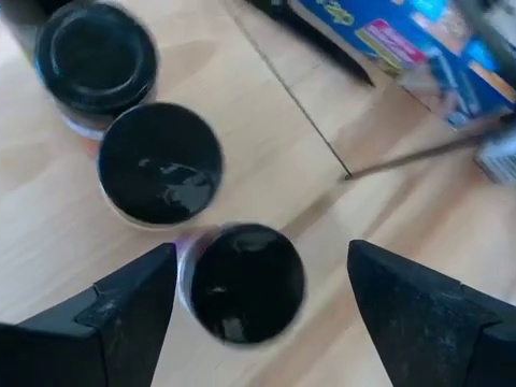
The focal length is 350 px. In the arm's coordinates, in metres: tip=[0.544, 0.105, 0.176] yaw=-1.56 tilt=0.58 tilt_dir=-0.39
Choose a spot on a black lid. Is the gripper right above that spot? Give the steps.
Black lid: pixel (97, 57)
Going straight down, the gripper lands at: (243, 257)
Error right in the image ≈ -0.054 m
Error up in the image ≈ 0.074 m
Image right, in the arm's axes = (cos(yaw), sin(yaw)) = (cos(-1.56), sin(-1.56)) = (0.011, -1.000)
Image up, in the arm's axes = (-sin(yaw), cos(yaw)) = (1.000, 0.011)
Move = error right × image right + error up × image up = -0.054 × (0.011, -1.000) + 0.074 × (1.000, 0.011) = (0.073, 0.055) m
New position = tip + move = (0.544, 0.105) + (0.073, 0.055) = (0.617, 0.160) m
Distance to move = √(0.073² + 0.055²) = 0.091 m
Lined up (within 0.02 m)? 0.091 ≥ 0.02, so no
